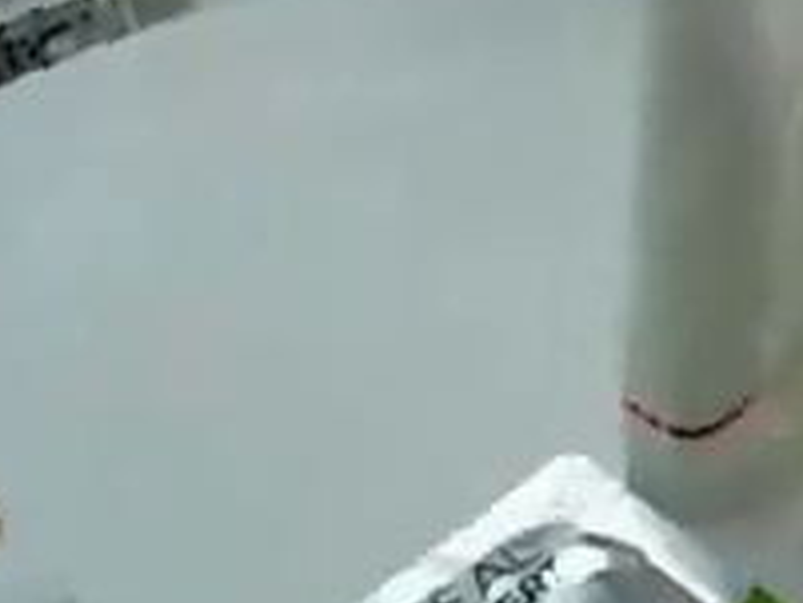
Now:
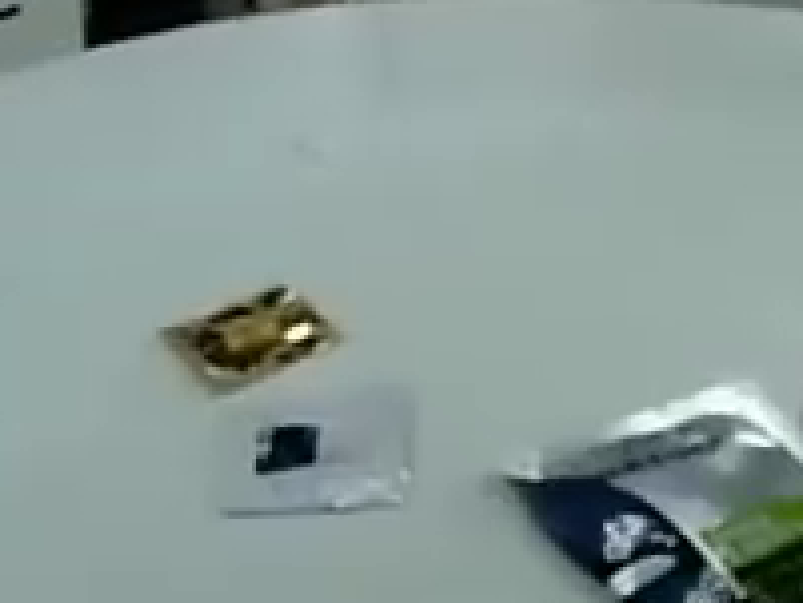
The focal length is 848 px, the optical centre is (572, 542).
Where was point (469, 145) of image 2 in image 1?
[196, 183]
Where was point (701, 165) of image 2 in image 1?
[486, 133]
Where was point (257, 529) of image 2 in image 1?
out of view
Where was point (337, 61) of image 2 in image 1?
[70, 118]
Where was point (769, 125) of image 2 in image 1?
[570, 65]
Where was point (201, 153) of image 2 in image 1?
out of view
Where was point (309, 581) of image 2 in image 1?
out of view
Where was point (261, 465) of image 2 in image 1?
out of view
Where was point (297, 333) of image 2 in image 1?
out of view
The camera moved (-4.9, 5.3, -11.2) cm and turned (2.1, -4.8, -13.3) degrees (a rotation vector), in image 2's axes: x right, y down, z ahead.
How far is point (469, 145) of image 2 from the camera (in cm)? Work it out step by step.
In image 1: (196, 183)
Lens distortion: too large to triangulate
Depth by eye ≈ 51.6 cm
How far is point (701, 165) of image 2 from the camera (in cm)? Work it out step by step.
In image 1: (486, 133)
Lens distortion: too large to triangulate
Depth by eye ≈ 52.8 cm
